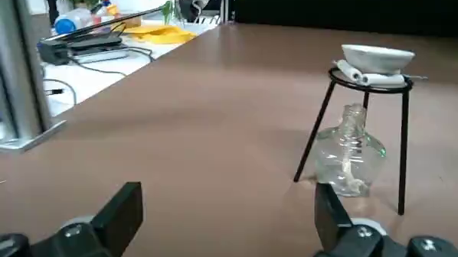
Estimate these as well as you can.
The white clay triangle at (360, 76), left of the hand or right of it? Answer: The side of the gripper that the white clay triangle at (360, 76) is on is the right.
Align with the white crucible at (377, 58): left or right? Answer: Relative to my fingers, the white crucible at (377, 58) is on my right.
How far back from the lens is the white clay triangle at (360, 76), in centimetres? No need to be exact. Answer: The white clay triangle at (360, 76) appears at a camera distance of 27 cm.
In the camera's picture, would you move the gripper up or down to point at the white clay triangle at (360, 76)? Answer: In image space, the end effector points at the white clay triangle at (360, 76) after moving up.
